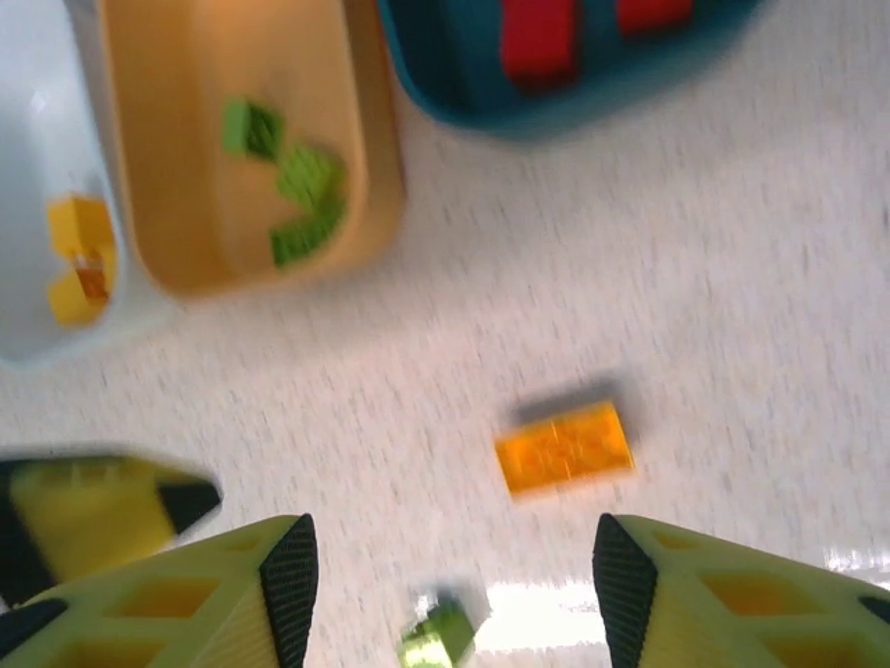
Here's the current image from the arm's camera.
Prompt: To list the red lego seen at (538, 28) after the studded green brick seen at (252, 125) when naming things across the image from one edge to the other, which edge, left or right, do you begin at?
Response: left

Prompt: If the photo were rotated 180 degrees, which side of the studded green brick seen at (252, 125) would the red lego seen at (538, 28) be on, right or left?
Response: left

